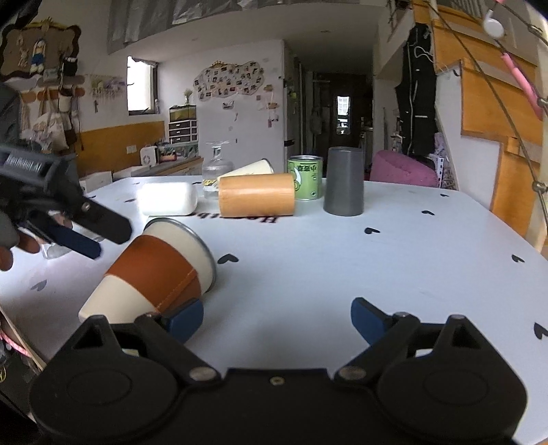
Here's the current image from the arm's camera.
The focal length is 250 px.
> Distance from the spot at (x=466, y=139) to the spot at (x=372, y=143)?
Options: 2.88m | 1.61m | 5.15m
2.88m
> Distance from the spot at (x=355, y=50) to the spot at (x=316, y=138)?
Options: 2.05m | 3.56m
2.05m
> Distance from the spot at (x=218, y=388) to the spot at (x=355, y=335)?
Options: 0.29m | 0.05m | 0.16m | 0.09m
0.16m
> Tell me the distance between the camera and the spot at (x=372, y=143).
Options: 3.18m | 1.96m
3.18m
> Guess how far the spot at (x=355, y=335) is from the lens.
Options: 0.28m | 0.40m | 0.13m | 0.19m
0.19m
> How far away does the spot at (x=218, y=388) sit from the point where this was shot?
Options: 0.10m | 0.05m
0.05m
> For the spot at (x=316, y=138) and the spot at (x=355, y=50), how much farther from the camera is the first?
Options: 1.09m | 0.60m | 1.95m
1.95m
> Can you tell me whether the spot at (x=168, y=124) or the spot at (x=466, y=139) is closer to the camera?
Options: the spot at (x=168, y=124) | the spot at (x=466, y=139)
the spot at (x=466, y=139)
